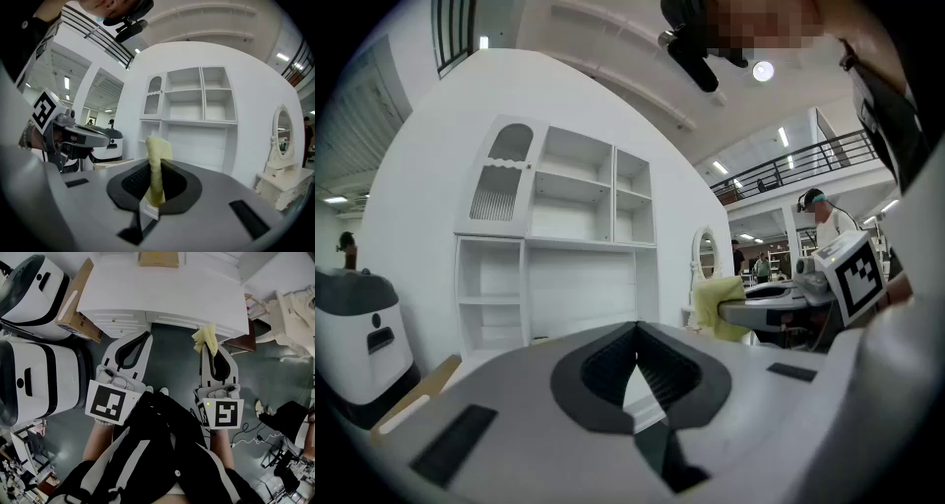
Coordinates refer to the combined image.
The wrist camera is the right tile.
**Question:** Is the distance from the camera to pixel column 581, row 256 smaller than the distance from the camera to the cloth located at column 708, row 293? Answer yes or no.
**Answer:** no

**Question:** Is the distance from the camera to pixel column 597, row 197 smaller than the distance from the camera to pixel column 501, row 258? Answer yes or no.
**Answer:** no

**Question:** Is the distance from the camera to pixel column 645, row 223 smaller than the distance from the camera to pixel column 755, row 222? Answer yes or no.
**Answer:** yes

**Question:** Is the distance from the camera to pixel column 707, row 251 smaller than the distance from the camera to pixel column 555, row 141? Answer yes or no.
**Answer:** no

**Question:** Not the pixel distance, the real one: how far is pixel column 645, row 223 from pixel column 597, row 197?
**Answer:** 0.344 m

